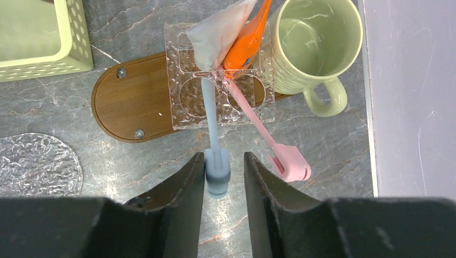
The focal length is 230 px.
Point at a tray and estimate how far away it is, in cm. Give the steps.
Location: (137, 105)
Edges: (123, 63), (145, 141)
Span in pixels = √((145 - 123)² + (141 - 63)²) = 81 px
Actual span ≈ 9.9 cm
Distance = focal length · actual span / span in pixels = 230 · 9.9 / 81 = 28.1 cm
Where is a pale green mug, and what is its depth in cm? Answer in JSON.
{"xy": [312, 48], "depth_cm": 30.8}
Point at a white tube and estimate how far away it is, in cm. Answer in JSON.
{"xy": [220, 32], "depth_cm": 15.4}
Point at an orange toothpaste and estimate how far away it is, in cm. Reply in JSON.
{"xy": [248, 40], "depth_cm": 17.9}
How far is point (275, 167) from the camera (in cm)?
15.2
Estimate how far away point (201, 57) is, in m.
0.188
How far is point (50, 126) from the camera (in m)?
0.300
